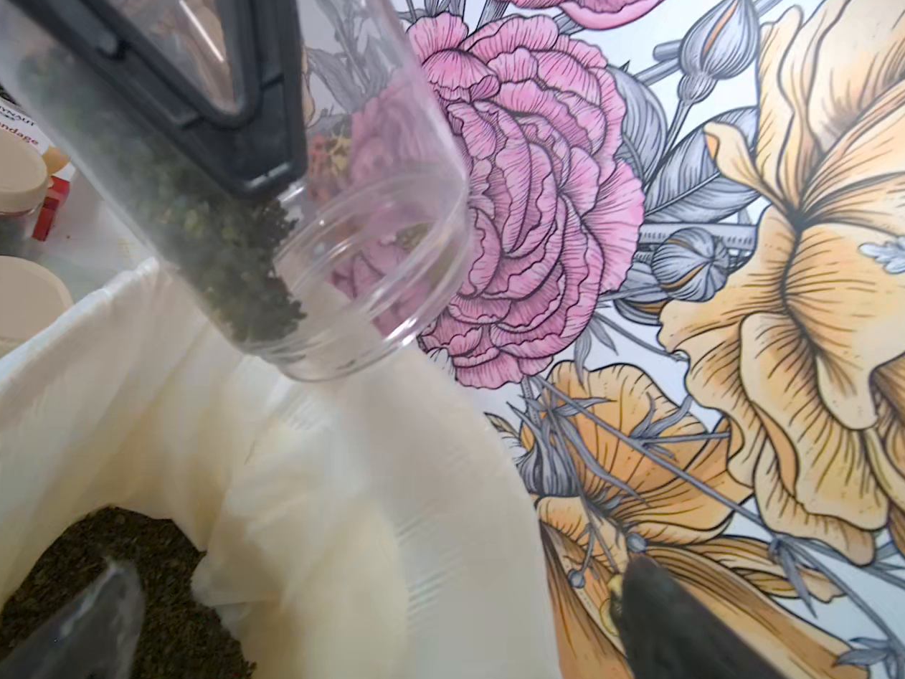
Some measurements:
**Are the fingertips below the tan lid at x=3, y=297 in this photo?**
yes

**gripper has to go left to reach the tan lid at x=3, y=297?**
yes

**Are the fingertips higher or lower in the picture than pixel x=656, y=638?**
higher

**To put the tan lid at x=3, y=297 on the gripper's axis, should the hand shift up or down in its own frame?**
down

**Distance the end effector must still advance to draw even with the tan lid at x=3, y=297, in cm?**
25.3

